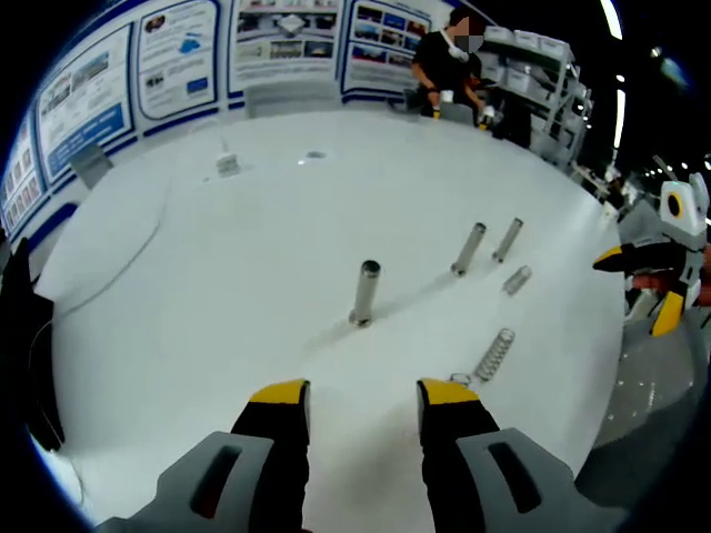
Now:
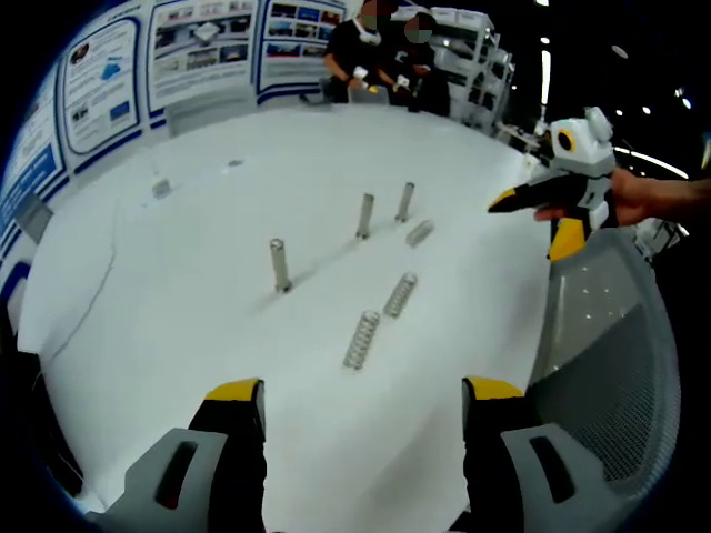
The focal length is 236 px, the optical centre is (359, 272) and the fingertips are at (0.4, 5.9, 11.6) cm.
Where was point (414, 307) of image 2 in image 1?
[507, 369]
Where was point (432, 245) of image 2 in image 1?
[528, 297]
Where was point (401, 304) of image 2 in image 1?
[495, 367]
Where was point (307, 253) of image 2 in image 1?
[394, 282]
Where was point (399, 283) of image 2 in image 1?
[495, 340]
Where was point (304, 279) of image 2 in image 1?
[387, 313]
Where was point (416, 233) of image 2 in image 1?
[515, 280]
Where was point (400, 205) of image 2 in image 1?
[502, 243]
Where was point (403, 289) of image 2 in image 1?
[499, 348]
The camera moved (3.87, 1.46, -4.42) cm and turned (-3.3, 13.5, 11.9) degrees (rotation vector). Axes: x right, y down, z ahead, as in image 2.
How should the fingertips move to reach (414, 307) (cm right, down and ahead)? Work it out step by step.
Same point in image 1: (507, 369)
Lens distortion: too large to triangulate
Depth by eye ≈ 22.6 cm
Right of the camera = (x - centre x) × depth / focal length = (414 - 359) × 22.6 / 236 = 5.3 cm
Down from the camera = (y - centre y) × depth / focal length = (307 - 272) × 22.6 / 236 = 3.4 cm
From the fingertips = (right, down, depth) - fingertips = (5.3, 3.4, 22.6) - (0.4, 5.9, 11.6) = (4.9, -2.5, 11.0) cm
Between the fingers? no
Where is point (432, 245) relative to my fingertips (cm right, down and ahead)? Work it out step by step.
Same point in image 1: (528, 297)
Lens distortion: too large to triangulate
Depth by eye ≈ 29.5 cm
Right of the camera ≈ 9.5 cm
Down from the camera ≈ -3.4 cm
From the fingertips = (right, down, depth) - fingertips = (9.5, -3.4, 29.5) - (0.4, 5.9, 11.6) = (9.1, -9.3, 17.9) cm
Between the fingers? no
